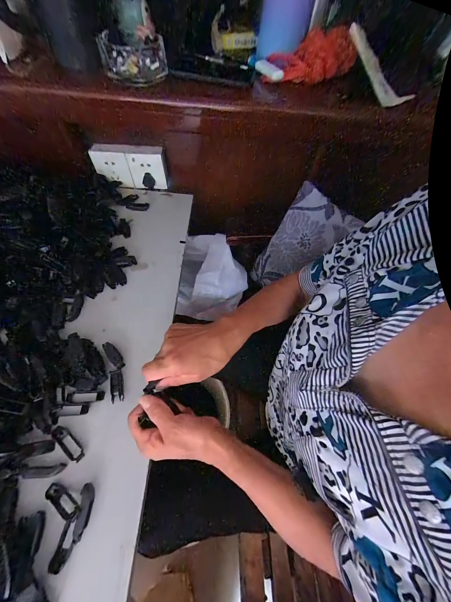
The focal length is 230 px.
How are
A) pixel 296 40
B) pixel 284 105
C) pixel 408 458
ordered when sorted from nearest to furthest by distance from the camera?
pixel 408 458, pixel 284 105, pixel 296 40

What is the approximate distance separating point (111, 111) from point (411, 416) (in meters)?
0.619

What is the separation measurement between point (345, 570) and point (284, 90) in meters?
0.747

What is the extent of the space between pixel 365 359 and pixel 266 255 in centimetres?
40.2

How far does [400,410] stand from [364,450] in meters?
0.047

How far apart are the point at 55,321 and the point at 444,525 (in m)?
0.504

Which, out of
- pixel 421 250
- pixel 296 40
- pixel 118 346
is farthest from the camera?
pixel 296 40

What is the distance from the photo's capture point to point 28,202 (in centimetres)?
41.6

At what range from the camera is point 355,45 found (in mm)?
470

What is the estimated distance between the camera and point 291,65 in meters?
0.467

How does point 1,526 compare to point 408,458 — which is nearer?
point 408,458

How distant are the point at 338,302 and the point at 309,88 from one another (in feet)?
1.641

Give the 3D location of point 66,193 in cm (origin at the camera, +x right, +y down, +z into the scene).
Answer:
(-32.7, -22.0, 47.9)

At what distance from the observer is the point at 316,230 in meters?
0.478

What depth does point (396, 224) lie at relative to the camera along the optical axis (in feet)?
0.787

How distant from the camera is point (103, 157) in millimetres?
555

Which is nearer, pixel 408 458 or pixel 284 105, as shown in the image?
pixel 408 458

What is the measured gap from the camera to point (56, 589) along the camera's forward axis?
26.3 cm

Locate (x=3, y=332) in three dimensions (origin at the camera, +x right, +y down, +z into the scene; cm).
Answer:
(-33.3, 4.7, 35.1)

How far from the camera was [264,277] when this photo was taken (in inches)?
24.99

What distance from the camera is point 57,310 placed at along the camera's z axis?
404 millimetres

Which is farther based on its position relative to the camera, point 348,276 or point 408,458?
point 348,276

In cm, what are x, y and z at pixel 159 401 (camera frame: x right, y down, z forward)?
(-7.8, 12.0, 27.8)
